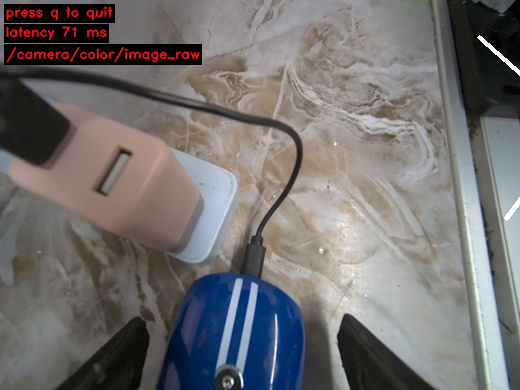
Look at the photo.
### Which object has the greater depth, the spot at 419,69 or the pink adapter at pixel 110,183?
the spot at 419,69

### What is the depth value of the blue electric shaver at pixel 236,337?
74 millimetres

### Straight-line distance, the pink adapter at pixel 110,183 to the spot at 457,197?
168 millimetres

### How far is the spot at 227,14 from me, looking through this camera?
172 millimetres

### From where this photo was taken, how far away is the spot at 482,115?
149 millimetres

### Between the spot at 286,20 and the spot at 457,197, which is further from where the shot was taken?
the spot at 286,20

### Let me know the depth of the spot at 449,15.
175 millimetres

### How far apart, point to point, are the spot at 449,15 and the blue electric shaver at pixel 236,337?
243 millimetres

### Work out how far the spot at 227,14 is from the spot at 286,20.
46 millimetres

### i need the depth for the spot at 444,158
139 millimetres

